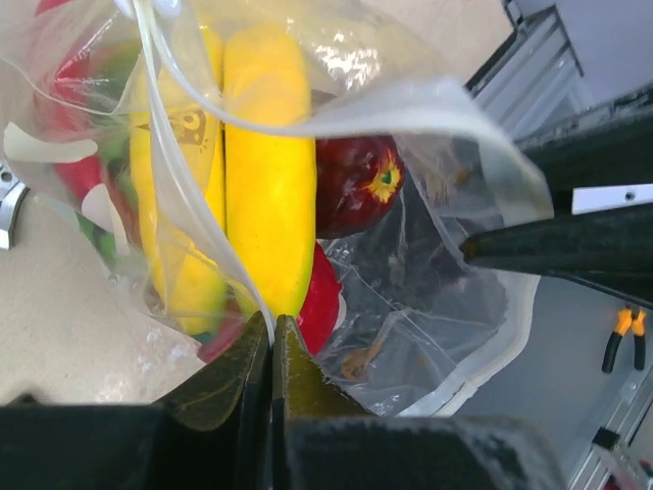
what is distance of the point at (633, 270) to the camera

10.7 centimeters

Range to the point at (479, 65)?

50.2 centimeters

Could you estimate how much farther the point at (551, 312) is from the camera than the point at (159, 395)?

23.3 centimeters

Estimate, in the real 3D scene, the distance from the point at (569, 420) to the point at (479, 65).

48.5 centimeters

